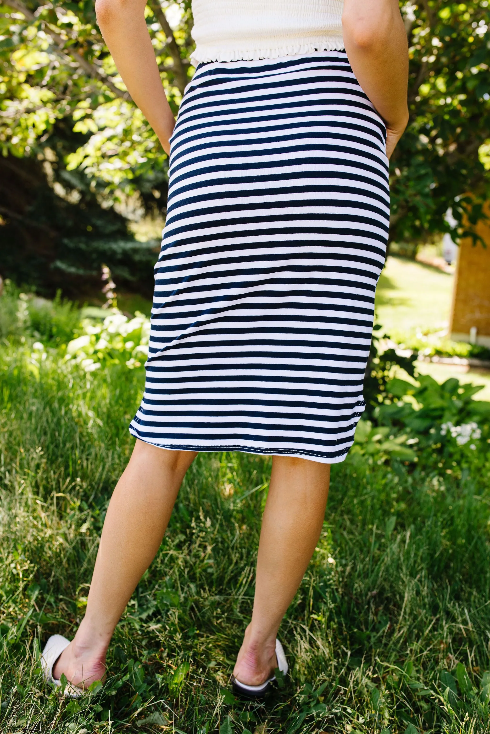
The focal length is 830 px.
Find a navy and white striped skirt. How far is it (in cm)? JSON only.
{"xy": [268, 260], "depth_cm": 122.0}
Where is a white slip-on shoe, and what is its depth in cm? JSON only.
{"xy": [264, 685], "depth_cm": 136.2}
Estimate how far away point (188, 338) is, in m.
1.269
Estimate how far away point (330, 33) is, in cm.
123.1
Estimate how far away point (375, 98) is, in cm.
122.3
